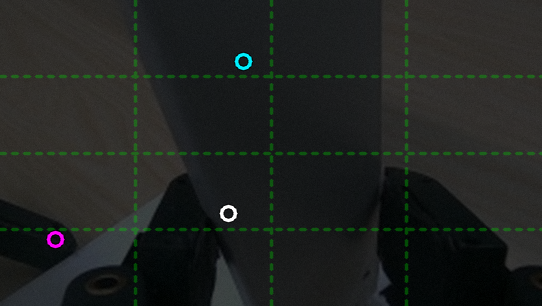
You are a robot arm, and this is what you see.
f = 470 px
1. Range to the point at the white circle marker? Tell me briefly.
7.6 cm, roughly.
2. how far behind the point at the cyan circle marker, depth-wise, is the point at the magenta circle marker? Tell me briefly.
By about 12.7 cm.
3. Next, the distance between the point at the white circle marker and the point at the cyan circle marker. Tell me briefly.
Around 2.6 cm.
